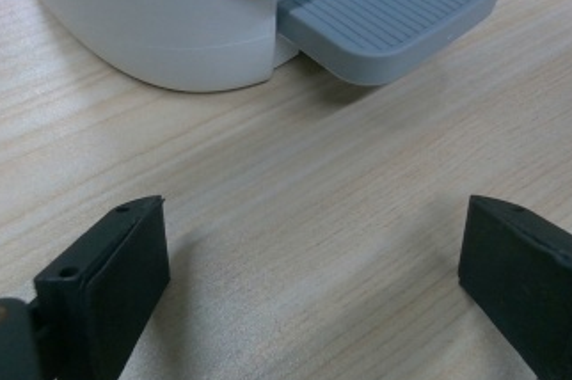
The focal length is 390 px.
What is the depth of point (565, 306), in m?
0.067
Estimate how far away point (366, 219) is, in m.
0.121
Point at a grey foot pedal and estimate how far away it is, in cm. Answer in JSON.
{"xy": [391, 22], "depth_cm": 11.6}
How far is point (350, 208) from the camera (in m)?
0.123
